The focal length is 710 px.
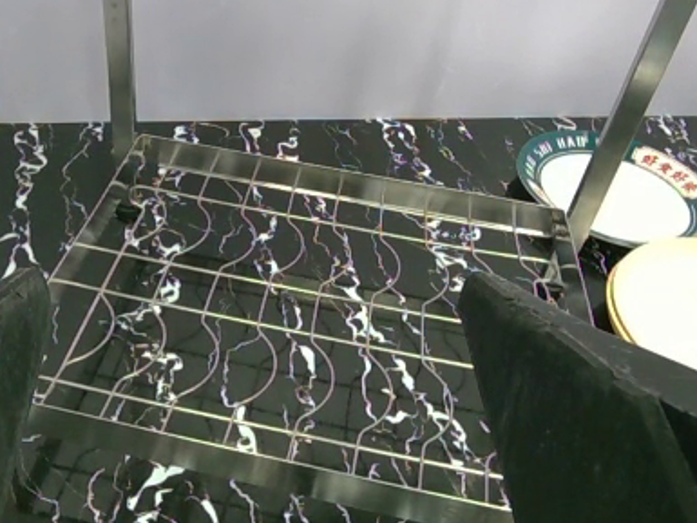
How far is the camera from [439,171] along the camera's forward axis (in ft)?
2.469

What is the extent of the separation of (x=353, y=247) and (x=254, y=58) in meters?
0.241

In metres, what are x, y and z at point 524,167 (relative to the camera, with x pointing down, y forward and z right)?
(-0.099, 0.749, 0.180)

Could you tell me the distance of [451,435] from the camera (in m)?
0.509

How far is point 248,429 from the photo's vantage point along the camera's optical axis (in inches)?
19.07

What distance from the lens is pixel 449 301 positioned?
0.608 metres

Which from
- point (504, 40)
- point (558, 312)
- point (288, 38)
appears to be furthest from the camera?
point (504, 40)

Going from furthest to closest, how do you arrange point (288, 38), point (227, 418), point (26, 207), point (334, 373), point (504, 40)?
point (504, 40)
point (288, 38)
point (26, 207)
point (334, 373)
point (227, 418)

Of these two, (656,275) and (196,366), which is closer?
(196,366)

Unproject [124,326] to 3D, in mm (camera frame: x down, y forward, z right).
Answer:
(50, 530, -172)

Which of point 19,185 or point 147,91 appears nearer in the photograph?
point 19,185

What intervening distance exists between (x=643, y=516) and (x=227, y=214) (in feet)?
1.918

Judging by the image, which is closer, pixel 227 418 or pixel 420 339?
pixel 227 418

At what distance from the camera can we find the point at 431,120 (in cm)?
83.3

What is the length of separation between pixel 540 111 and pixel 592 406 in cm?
81.9

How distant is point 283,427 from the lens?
1.610 ft

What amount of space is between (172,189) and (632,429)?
0.615 metres

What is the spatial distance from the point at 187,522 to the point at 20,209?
13.30 inches

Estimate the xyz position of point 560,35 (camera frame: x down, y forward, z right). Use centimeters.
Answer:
(-25.5, 80.0, 23.6)

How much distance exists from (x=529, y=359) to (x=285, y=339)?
1.434 ft

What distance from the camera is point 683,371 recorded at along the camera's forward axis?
100 mm

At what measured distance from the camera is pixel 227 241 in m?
0.621

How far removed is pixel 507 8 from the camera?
2.490 ft
